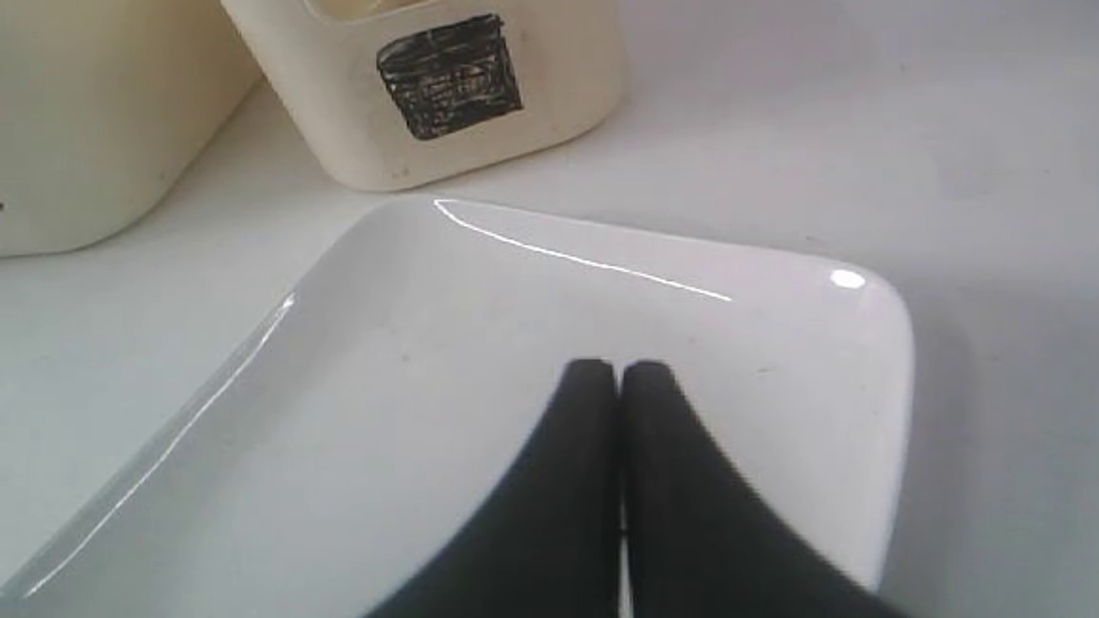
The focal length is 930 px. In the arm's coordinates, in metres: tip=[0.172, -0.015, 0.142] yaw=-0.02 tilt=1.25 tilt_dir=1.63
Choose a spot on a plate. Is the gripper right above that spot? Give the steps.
Plate: pixel (383, 366)
Going straight down, the gripper lands: below the image
Gap right in the image ≈ -0.124 m
Gap up in the image ≈ 0.167 m
Image right, in the arm's axes = (cos(yaw), sin(yaw)) = (cos(-0.02), sin(-0.02)) = (1.000, -0.020)
Image up, in the arm's axes = (-sin(yaw), cos(yaw)) = (0.020, 1.000)
Move = gap right * image right + gap up * image up = -0.124 * (1.000, -0.020) + 0.167 * (0.020, 1.000) = (-0.121, 0.169) m
Target = tip + move = (0.172, -0.015) + (-0.121, 0.169) = (0.051, 0.154) m
Distance to move = sqrt((-0.121)^2 + 0.169^2) = 0.208 m
Lined up (within 0.02 m)? 0.208 >= 0.02, so no
